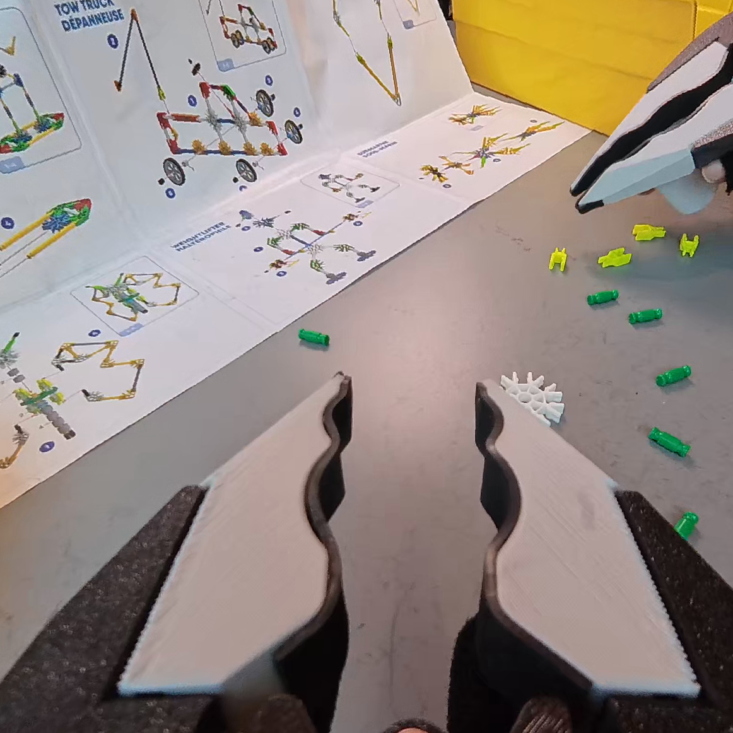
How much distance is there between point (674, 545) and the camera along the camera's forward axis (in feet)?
0.245

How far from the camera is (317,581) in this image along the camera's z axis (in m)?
0.074

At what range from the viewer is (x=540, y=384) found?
0.252 meters

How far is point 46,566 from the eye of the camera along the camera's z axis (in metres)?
0.216

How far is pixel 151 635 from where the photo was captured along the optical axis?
0.067m

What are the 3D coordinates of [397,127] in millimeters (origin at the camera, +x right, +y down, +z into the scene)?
(34, -218, 516)

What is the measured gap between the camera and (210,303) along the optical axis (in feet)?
1.126

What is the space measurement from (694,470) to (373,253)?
0.243 metres

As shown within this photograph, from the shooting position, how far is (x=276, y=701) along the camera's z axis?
0.057m

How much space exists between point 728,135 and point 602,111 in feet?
0.739

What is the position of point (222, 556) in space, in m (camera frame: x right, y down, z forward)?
(-0.022, 0.031, 0.080)

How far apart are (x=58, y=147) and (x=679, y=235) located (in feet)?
1.307

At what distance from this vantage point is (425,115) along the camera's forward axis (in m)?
0.533

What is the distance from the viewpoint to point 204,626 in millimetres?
68

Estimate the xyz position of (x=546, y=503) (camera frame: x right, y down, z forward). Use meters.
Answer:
(0.033, 0.025, 0.086)
